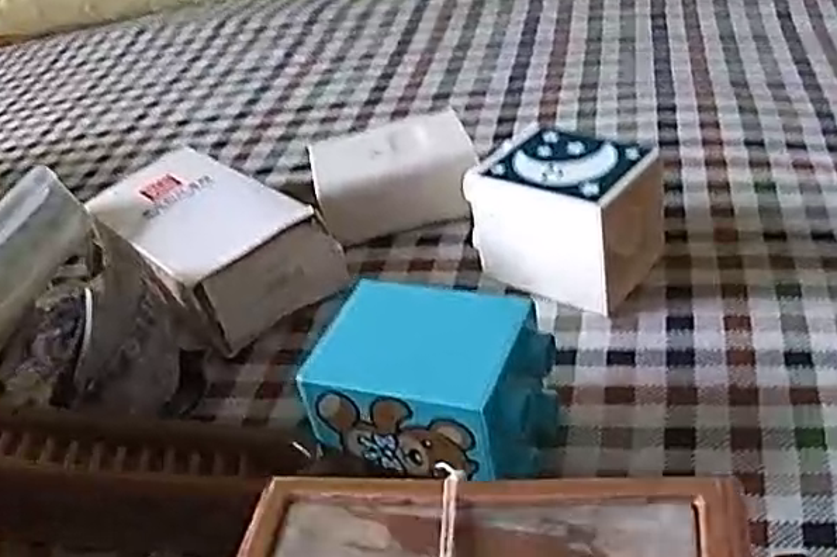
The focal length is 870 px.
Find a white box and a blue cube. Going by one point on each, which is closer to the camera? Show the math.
White box: pixel (242, 252), depth: about 20.4 cm
Blue cube: pixel (422, 379), depth: about 15.5 cm
Comparison: 15.5 < 20.4
Closer to the camera: blue cube
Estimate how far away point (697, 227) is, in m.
0.231
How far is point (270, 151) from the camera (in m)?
0.304
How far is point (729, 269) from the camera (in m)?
0.215
